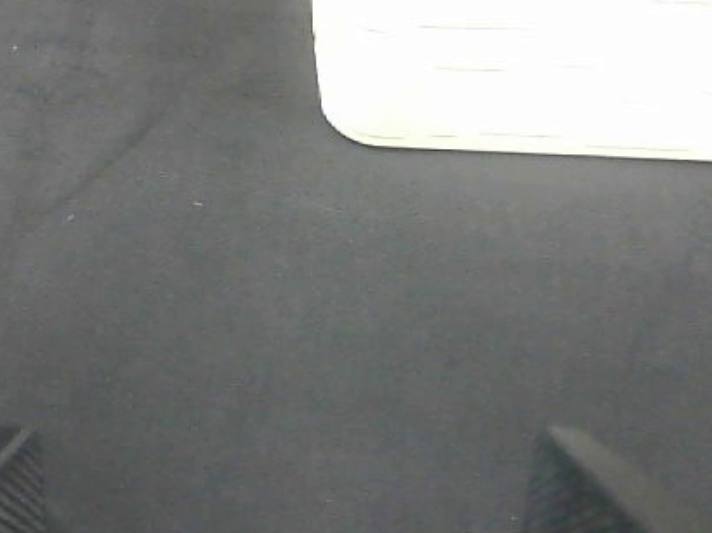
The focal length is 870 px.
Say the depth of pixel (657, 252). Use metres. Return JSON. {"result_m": 0.414}
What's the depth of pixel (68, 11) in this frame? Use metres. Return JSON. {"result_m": 0.485}
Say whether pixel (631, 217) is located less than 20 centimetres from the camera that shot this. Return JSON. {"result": false}
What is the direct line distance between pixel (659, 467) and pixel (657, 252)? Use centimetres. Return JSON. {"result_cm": 10.5}
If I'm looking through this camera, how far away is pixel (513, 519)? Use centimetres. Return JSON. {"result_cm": 34.0}
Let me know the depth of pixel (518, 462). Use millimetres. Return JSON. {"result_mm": 353}
